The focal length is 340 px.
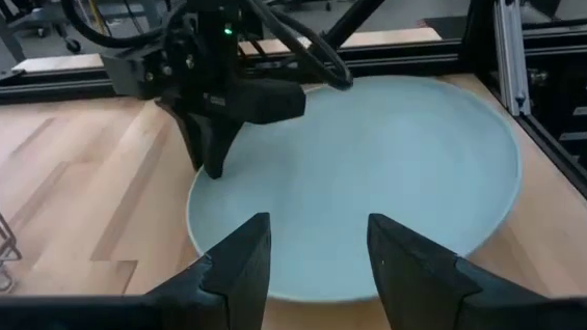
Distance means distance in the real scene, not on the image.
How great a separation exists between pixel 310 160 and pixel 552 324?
0.292m

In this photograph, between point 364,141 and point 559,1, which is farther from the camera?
point 559,1

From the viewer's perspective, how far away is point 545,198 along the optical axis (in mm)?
276

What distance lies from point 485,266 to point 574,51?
0.367 meters

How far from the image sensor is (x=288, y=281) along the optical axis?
0.731ft

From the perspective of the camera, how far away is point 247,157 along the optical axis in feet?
1.093

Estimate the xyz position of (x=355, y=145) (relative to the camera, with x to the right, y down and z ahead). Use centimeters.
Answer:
(6.2, -1.9, 34.0)

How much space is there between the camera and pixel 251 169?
324 millimetres

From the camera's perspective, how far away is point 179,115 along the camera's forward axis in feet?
0.988

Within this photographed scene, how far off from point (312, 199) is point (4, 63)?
146.67 inches

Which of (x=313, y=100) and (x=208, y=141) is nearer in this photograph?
(x=208, y=141)

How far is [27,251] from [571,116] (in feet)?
2.162

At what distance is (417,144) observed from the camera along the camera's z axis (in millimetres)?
322

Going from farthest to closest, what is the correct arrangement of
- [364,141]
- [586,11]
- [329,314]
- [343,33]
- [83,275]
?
1. [586,11]
2. [343,33]
3. [364,141]
4. [83,275]
5. [329,314]

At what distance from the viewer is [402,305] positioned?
0.266 feet

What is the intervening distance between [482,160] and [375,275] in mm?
221

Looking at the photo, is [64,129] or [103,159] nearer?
[103,159]

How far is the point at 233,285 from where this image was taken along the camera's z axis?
0.061 metres

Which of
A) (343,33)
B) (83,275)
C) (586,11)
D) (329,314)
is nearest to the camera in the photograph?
(329,314)

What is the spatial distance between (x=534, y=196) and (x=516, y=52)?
185 millimetres

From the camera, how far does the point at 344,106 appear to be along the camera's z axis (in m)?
0.371

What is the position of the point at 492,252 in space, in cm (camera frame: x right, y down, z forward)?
(14.4, 6.4, 24.3)

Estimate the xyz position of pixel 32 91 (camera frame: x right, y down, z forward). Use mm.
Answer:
(-380, -107, 481)
